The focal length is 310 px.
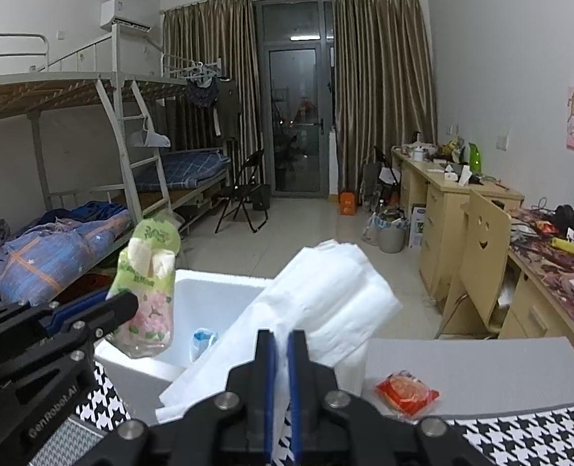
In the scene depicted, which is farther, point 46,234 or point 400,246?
point 400,246

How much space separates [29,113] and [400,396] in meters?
2.84

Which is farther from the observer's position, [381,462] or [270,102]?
[270,102]

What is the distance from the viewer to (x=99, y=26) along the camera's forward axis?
89.97 inches

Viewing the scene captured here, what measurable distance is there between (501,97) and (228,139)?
9.433ft

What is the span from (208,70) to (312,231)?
76.16 inches

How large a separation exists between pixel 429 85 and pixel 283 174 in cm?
218.7

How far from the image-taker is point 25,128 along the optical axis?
1.72m

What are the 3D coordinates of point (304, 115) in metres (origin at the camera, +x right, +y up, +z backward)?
(0.216, 1.460, -3.710)

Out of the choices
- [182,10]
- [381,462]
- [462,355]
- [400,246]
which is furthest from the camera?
[182,10]

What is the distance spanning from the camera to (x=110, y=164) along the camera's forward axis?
9.343 feet

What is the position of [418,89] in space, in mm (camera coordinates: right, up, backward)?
(1528, 1701, -3158)

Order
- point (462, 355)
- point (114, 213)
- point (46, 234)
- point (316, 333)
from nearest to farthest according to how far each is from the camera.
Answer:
point (316, 333) < point (462, 355) < point (46, 234) < point (114, 213)

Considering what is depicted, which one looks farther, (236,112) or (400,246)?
(236,112)

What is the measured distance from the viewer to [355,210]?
3.41 metres

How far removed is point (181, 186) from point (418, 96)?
283.9 centimetres

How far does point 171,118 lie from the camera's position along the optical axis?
3.76 m

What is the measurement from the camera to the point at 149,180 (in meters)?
3.03

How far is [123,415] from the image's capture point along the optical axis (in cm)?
33.9

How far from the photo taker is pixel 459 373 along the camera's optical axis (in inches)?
15.60

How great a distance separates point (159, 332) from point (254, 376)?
4.84 inches

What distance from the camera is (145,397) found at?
250mm

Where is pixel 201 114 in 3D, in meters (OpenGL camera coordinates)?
(-1.075, 1.514, -3.677)
